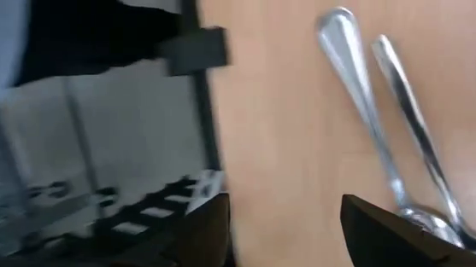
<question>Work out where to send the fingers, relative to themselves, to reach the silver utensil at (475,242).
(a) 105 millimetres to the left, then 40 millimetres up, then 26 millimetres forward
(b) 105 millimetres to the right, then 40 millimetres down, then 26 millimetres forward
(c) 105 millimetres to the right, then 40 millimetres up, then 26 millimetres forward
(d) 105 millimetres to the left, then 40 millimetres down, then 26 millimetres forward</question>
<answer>(b) 105 millimetres to the right, then 40 millimetres down, then 26 millimetres forward</answer>
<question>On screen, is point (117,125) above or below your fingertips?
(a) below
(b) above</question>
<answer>(b) above</answer>
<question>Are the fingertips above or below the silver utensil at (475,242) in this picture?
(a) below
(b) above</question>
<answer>(b) above</answer>
